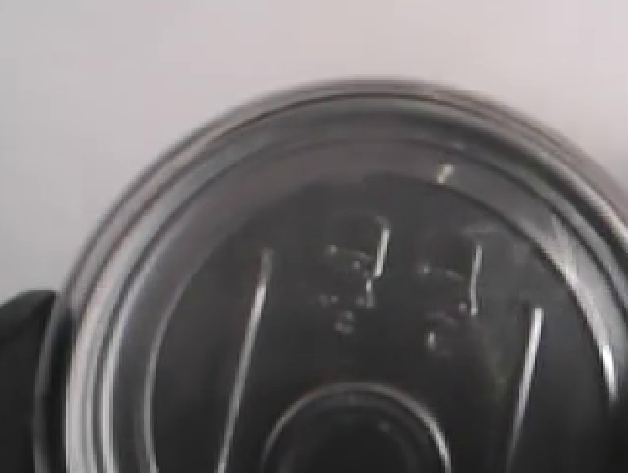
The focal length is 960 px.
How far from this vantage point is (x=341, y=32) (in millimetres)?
409

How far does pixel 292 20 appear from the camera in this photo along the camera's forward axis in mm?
412

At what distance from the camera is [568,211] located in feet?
0.350

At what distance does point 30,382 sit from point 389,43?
321mm

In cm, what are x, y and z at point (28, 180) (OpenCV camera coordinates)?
(-11.8, -2.4, 40.4)

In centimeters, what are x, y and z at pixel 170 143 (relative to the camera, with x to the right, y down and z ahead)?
(-6.0, -3.9, 40.3)

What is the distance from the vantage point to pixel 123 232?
0.357 feet

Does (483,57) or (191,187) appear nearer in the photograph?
(191,187)

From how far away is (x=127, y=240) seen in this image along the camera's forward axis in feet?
0.356

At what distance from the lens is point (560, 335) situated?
0.339 feet

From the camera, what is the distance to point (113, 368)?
106 millimetres

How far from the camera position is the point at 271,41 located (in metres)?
0.410

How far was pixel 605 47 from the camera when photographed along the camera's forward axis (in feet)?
1.311

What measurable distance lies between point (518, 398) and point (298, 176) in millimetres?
34

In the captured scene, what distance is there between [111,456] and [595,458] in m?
0.050

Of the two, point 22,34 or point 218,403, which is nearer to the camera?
point 218,403

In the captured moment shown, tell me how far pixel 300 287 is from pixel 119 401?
0.022m

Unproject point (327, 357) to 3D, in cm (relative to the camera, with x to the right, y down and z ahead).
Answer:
(0.1, 1.3, 10.4)

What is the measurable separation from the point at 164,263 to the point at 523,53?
0.323 m

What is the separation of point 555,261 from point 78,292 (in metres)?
0.052

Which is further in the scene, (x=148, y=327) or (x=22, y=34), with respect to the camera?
(x=22, y=34)
